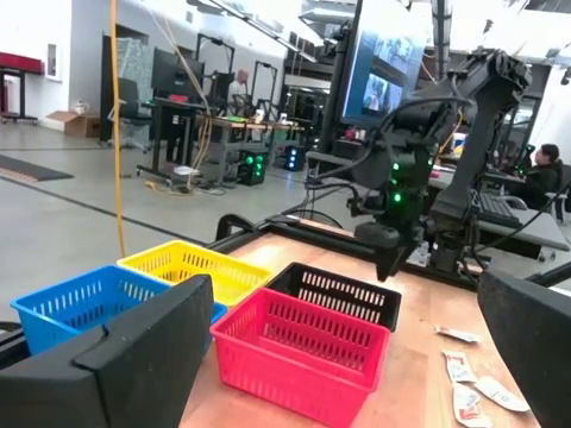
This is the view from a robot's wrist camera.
Distance of the surface at (121, 408) relative to the surface at (49, 341) (m)? Digits only. -> 0.31
Distance of the surface at (95, 102) relative to the surface at (41, 195) (m)? Digits only. -> 2.55
Distance of the surface at (37, 332) relative to the surface at (177, 207) (m)? Digits only. -> 3.11
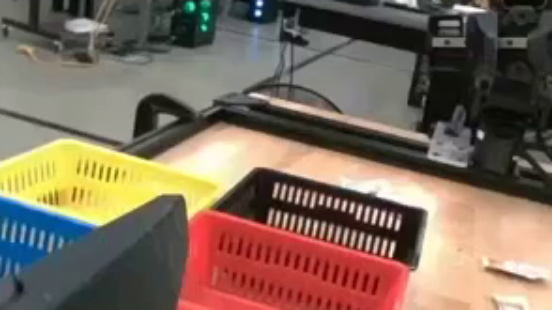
Distance of the surface at (106, 93) relative to the surface at (489, 155) (m)? Digits only. -> 2.75
Distance of the surface at (280, 207) relative to the surface at (372, 226) (m)? Digits only. -> 0.08
Distance of the surface at (269, 203) relative to the surface at (158, 168) (m)? Digits only. -> 0.10
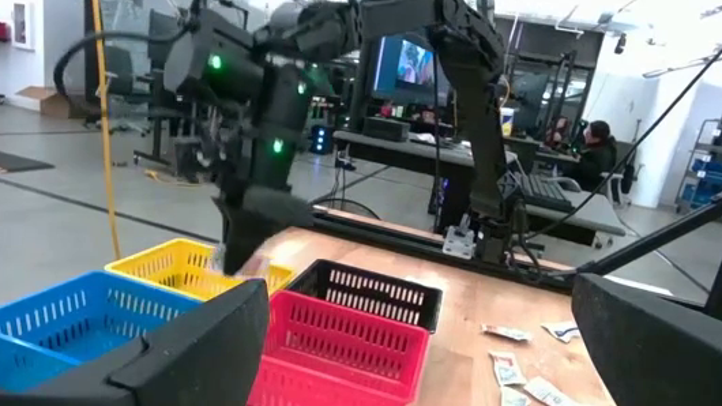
Distance of the surface at (162, 248) relative to the surface at (271, 334) (m)? Digits only. -> 0.17
Distance of the surface at (597, 34) relative to the surface at (557, 225) (m)? Digits only. -> 4.24
Distance of the surface at (251, 93) relative to the surface at (668, 139) (m)? Digits only. -> 5.39
